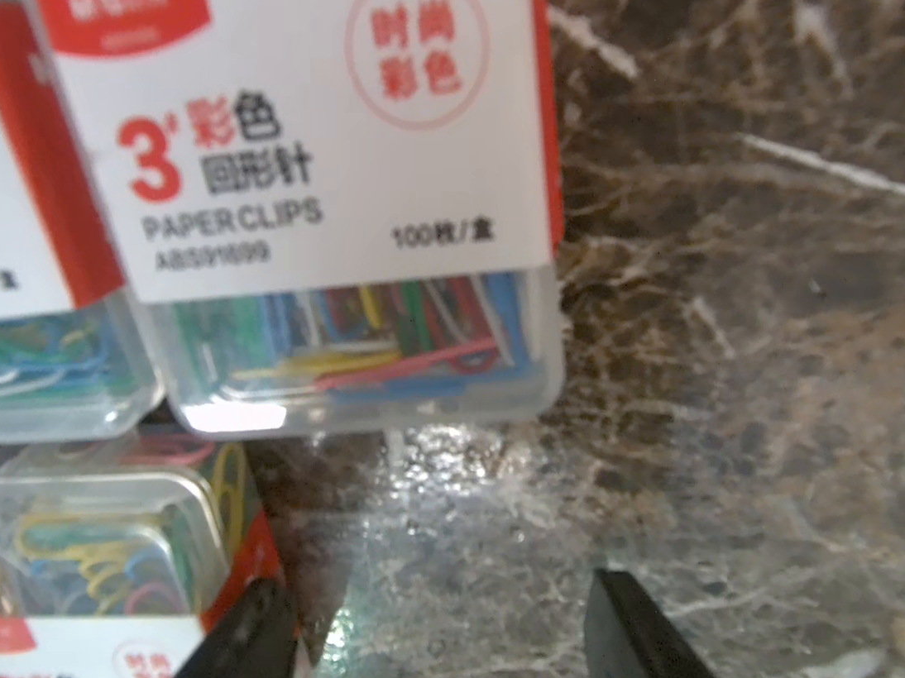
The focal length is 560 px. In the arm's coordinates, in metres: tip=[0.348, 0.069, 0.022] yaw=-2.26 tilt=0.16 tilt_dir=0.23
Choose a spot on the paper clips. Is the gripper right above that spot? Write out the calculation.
Paper clips: at (319, 138)
Going straight down, the gripper lands at: (451, 547)
Offset right in the picture ~ -0.011 m
Offset up in the picture ~ 0.074 m
Picture right, in the arm's axes = (cos(yaw), sin(yaw)) = (cos(-2.26), sin(-2.26)) = (-0.636, -0.772)
Picture up, in the arm's axes = (-sin(yaw), cos(yaw)) = (0.772, -0.636)
Move = offset right * picture right + offset up * picture up = -0.011 * (-0.636, -0.772) + 0.074 * (0.772, -0.636) = (0.064, -0.039) m
Goal = tip + move = (0.348, 0.069) + (0.064, -0.039) = (0.412, 0.030) m
Length of the move = sqrt(0.064**2 + (-0.039)**2) = 0.075 m
Lined up (within 0.02 m)? 0.075 >= 0.02, so no
